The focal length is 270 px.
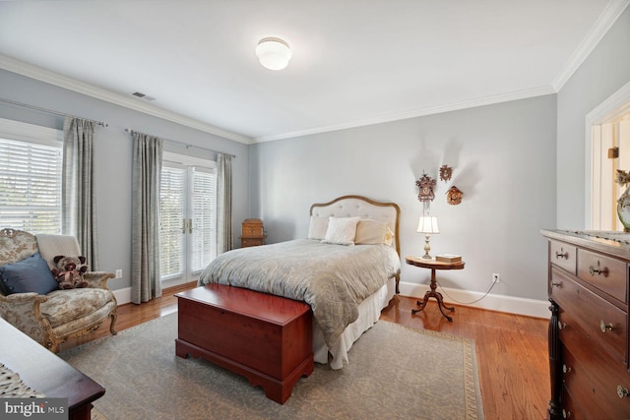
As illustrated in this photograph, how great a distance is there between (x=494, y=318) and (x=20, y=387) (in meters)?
3.84

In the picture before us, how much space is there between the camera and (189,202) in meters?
4.34

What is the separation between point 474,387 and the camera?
189 centimetres

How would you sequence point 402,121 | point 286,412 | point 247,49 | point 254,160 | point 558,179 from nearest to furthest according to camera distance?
1. point 286,412
2. point 247,49
3. point 558,179
4. point 402,121
5. point 254,160

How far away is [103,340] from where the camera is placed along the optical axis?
8.21 ft

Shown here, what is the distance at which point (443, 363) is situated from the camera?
2.18 meters

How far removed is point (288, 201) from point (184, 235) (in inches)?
72.7

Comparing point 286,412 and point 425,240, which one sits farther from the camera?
point 425,240

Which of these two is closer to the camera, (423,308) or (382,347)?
(382,347)

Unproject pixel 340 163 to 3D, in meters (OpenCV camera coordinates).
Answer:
(0.42, -0.77, 4.45)

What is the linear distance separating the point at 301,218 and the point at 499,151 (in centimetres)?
309

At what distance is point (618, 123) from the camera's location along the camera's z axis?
2.04 metres

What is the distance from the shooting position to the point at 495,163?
3344 mm

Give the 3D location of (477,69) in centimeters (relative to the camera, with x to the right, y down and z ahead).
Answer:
(166, -144, 272)

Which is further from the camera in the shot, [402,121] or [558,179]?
[402,121]

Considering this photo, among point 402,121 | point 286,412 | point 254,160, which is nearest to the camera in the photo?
point 286,412

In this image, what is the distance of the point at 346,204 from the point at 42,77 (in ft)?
12.8

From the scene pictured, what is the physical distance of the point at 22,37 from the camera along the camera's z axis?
226cm

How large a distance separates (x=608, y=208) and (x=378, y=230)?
214cm

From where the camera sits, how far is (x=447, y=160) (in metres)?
3.60

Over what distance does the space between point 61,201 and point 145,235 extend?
933 millimetres

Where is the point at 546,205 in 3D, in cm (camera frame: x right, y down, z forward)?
(268, -6, 308)

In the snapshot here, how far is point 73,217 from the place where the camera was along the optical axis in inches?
119
